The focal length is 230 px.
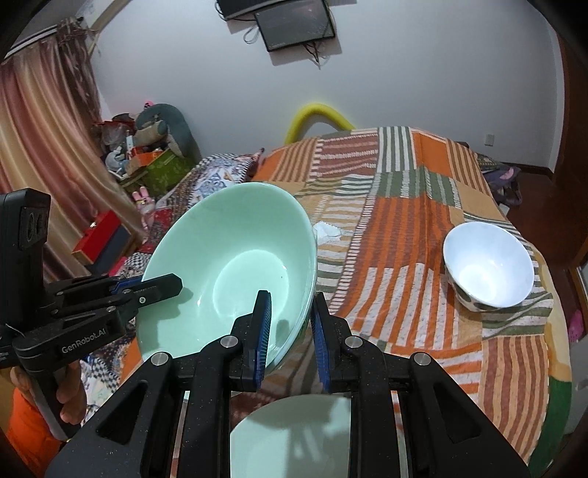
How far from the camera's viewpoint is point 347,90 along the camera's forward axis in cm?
109.3

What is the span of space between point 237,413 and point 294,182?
0.57m

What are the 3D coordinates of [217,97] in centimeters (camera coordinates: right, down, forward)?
(-46.6, -98.2, 123.7)

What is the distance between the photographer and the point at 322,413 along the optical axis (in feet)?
0.59

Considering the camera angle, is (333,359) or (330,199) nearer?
(333,359)

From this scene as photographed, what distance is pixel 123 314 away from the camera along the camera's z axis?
11.0cm

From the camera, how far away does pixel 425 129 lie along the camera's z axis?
44.79 inches

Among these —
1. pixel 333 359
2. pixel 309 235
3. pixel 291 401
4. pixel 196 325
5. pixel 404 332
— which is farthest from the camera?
pixel 404 332

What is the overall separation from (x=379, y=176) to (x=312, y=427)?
515 mm

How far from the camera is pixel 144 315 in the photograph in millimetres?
145

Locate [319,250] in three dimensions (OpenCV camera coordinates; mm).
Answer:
(53, 10, 378)

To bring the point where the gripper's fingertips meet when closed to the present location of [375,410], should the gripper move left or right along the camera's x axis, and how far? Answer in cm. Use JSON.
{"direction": "right", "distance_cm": 2.2}

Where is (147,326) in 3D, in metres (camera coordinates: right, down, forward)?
(-0.106, 0.062, 0.140)

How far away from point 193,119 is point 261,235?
1644mm

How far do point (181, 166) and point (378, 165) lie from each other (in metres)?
1.40

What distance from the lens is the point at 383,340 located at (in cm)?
22.8

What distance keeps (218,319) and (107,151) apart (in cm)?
202.9

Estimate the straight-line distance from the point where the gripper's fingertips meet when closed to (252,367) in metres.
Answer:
0.06

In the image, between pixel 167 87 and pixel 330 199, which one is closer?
pixel 330 199

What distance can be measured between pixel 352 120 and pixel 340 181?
38.44 inches

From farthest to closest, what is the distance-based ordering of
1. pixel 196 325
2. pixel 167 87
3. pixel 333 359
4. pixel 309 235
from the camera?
pixel 167 87 > pixel 196 325 > pixel 309 235 > pixel 333 359

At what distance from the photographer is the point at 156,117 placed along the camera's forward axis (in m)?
1.25

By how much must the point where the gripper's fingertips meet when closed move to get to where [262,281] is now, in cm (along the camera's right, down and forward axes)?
(-1.9, -0.9, 3.5)

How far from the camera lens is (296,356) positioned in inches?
9.94

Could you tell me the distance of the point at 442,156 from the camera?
47.4 cm

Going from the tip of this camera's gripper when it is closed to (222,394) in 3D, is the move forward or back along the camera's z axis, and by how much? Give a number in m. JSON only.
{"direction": "back", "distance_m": 0.076}
